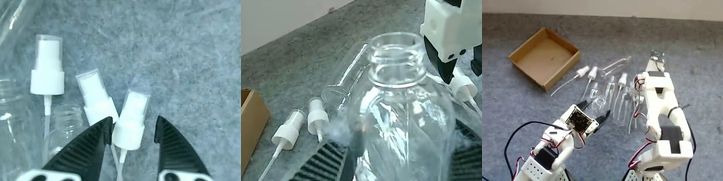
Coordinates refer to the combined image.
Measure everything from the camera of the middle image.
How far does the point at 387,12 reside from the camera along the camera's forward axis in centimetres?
42.2

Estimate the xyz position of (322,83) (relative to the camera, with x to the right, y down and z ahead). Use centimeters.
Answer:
(-5.2, -1.0, 32.7)

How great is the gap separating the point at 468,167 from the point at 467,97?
0.17 meters

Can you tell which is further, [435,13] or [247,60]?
[247,60]

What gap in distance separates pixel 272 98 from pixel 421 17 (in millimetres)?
254

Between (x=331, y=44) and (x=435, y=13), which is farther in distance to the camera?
(x=331, y=44)

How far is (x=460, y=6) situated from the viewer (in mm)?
158

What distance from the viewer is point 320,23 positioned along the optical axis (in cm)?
45.1

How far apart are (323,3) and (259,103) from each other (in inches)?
10.12

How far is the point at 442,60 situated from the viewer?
19.2 cm

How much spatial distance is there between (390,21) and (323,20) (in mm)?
133

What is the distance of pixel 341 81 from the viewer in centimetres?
31.9

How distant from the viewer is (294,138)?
25.6 centimetres

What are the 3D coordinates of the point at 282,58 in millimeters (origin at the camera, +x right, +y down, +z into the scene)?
(-124, -50, 395)

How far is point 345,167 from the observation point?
10.3 centimetres

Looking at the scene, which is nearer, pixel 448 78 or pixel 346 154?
pixel 346 154

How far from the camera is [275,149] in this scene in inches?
10.44
